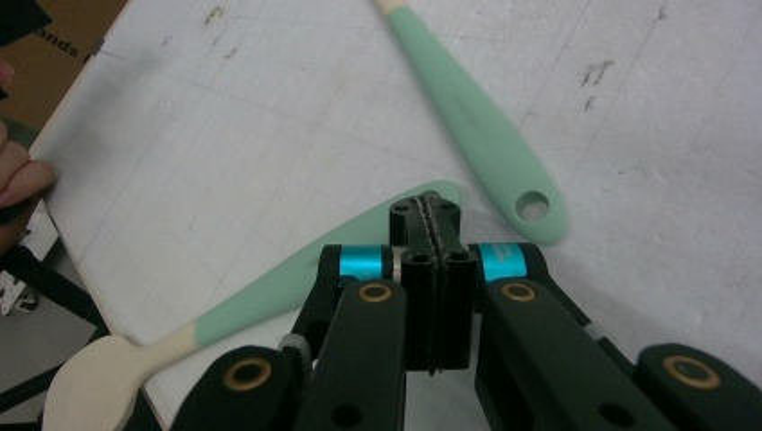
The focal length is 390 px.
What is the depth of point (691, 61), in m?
0.093
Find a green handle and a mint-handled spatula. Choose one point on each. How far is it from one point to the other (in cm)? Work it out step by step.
Green handle: at (275, 291), depth ≈ 12.7 cm
Mint-handled spatula: at (505, 166), depth ≈ 10.6 cm
Offset in the image plane ≈ 7.8 cm
Depth offset = 12.7 - 10.6 = 2.1 cm
Distance = sqrt(offset in the image plane^2 + depth offset^2) = sqrt(7.8^2 + 2.1^2) = 8.1 cm
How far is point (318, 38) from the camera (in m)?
0.177
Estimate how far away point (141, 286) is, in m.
0.179
